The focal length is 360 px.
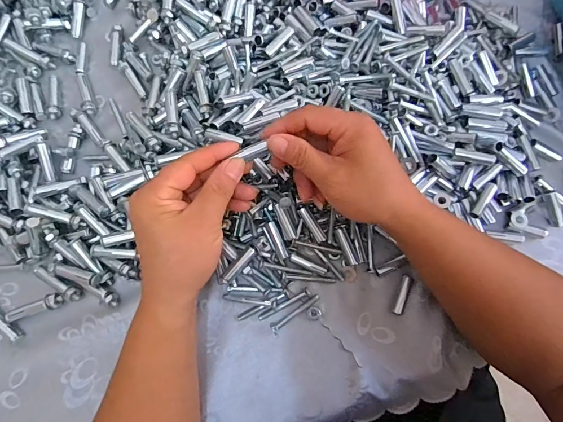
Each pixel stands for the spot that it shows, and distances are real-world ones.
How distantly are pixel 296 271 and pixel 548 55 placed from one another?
396mm

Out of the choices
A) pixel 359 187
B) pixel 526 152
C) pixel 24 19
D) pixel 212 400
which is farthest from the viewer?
pixel 24 19

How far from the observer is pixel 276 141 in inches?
11.50

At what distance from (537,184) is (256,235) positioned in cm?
30.0

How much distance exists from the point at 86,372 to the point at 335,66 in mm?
395

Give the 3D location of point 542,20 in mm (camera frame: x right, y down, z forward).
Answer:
(319, -234, 439)

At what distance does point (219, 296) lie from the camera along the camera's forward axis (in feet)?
1.18

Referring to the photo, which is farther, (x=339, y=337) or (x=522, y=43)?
(x=522, y=43)

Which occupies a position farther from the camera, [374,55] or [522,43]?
[522,43]

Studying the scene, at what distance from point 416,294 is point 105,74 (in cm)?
42.5

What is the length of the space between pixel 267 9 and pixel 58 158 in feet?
0.96

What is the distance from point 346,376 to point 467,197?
0.727 feet

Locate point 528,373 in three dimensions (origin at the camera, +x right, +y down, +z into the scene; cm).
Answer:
(21.0, 13.8, 30.5)

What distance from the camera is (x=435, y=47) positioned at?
1.246ft

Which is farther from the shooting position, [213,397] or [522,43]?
[522,43]

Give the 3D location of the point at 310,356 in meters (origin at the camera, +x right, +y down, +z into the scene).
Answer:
(0.028, 0.140, 0.344)

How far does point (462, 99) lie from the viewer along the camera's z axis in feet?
1.23

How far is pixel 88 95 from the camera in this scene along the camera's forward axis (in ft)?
1.34

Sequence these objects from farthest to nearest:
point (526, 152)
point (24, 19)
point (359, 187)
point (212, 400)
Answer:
point (24, 19) → point (526, 152) → point (212, 400) → point (359, 187)

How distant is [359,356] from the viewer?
345 mm

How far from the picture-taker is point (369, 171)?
27.7cm

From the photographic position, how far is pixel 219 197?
28.3cm

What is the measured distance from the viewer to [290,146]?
0.29 meters
